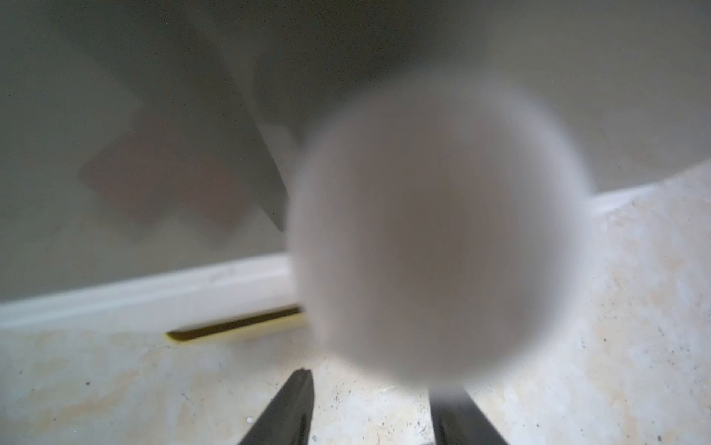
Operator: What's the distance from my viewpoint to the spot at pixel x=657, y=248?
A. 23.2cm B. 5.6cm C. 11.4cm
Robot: A
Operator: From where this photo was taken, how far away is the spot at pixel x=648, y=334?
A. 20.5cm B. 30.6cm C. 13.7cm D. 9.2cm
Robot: A
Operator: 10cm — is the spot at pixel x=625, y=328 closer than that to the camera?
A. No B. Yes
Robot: A
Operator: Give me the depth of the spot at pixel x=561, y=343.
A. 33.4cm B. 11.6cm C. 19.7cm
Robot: C
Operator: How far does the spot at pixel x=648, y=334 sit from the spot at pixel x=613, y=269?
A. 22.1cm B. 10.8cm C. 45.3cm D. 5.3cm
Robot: D
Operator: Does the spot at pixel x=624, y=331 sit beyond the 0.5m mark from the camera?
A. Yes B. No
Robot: B
